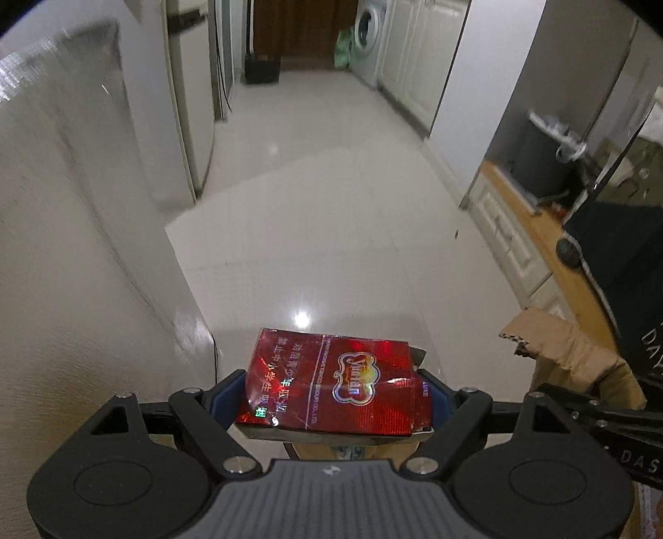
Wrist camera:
- the surface at 176,322–the surface at 118,214 distance: 20.2 cm
- foreground pick, the surface at 141,409 vs the surface at 176,322: The surface at 141,409
- the surface at 118,214 distance to camera: 25.2 cm
- the surface at 281,350 vs the surface at 404,438 depth delta: 2.5 cm
- d(the surface at 141,409, the surface at 281,350): 7.0 cm
- depth to the surface at 108,356: 21.6 cm
